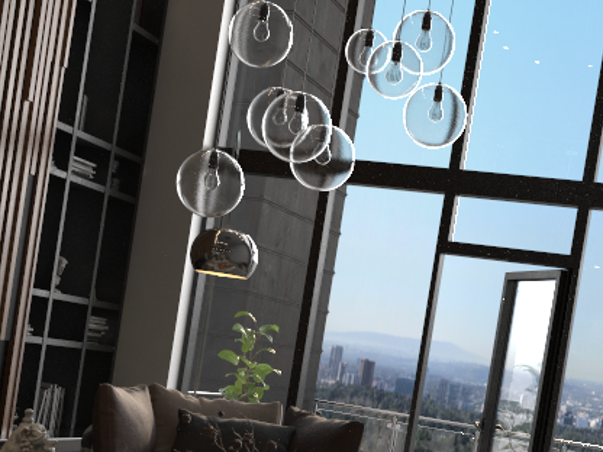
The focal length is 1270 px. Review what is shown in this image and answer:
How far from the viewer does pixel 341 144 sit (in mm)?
4618

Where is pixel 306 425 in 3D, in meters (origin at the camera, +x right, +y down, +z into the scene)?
(0.03, 1.08, 6.79)

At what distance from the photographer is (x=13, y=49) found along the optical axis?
7019 millimetres

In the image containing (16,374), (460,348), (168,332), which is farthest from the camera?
(460,348)

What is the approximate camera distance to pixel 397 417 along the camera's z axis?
834 cm

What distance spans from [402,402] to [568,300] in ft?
4.16

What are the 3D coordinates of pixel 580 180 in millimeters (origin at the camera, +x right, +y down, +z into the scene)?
(1762, -274, 8191)

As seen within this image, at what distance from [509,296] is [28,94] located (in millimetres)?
3612

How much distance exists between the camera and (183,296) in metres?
8.73

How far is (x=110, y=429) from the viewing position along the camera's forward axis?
6215mm

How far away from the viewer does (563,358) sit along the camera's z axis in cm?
795

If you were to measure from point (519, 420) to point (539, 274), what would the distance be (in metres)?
0.97

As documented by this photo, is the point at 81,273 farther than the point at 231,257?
Yes

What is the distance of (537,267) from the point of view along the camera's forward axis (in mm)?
25821

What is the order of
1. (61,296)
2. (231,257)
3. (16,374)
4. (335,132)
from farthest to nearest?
(61,296)
(16,374)
(231,257)
(335,132)

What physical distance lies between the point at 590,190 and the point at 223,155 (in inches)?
163

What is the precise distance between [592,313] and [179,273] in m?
2.76

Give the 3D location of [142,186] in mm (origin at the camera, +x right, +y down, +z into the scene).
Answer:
(-1103, -266, 8905)

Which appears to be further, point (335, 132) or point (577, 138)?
point (577, 138)

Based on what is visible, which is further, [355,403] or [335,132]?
[355,403]

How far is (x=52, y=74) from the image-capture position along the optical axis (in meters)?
7.41

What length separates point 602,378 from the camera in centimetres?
795

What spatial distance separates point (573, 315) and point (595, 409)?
61 cm
